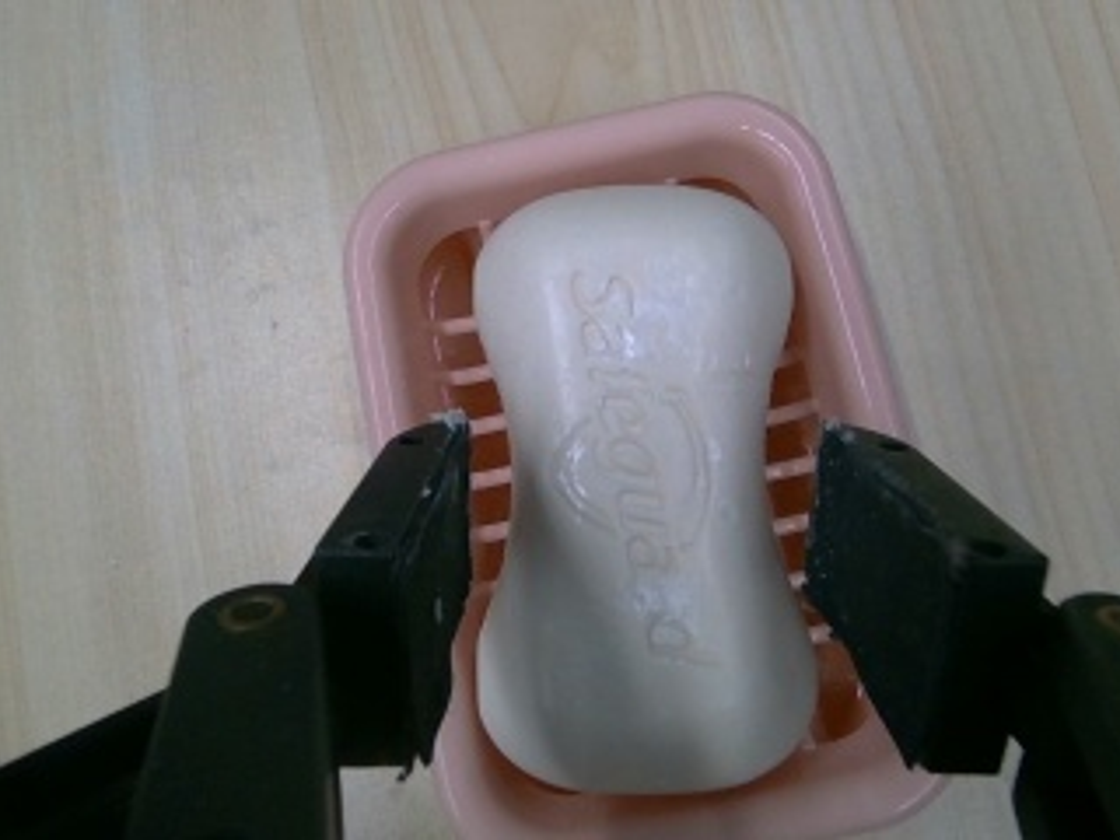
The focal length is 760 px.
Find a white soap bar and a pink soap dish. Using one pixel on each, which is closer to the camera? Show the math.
White soap bar: pixel (645, 656), depth ~ 10.4 cm
Pink soap dish: pixel (712, 141), depth ~ 12.9 cm
Depths: 10.4 < 12.9
Closer to the camera: white soap bar
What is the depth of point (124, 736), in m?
0.062
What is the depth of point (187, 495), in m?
0.159
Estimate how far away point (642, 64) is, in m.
0.165
